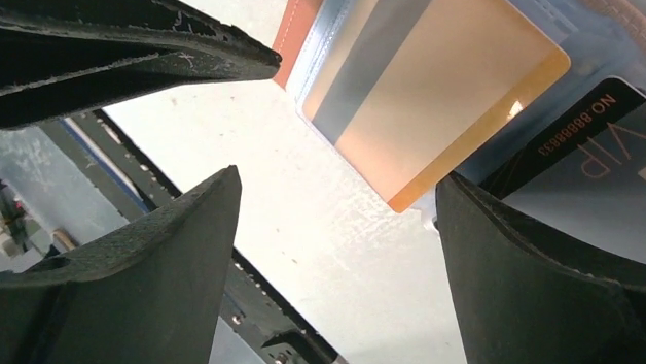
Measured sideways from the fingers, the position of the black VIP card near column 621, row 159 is 7 cm to the right.
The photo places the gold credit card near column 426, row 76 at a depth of 12 cm.
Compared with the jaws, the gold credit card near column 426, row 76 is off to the right.
